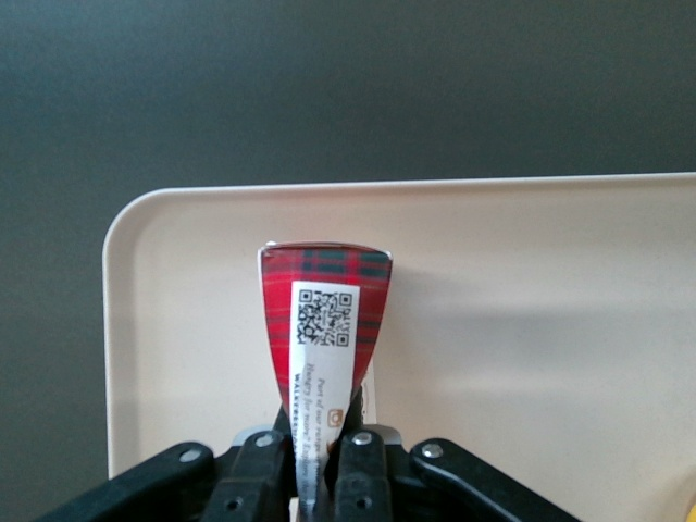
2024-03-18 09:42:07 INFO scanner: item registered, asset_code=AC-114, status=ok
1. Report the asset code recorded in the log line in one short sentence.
The asset code is AC-114.
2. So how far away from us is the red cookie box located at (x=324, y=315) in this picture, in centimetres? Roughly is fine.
12cm.
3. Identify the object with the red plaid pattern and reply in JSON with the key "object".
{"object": "small box or package"}
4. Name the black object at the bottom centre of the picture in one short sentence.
It is a robotic or hand-held gripper.
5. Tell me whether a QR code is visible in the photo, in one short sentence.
Yes, a QR code is visible.
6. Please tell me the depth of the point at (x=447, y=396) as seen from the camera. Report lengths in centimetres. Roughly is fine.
23cm.
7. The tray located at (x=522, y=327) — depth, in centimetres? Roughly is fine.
23cm.
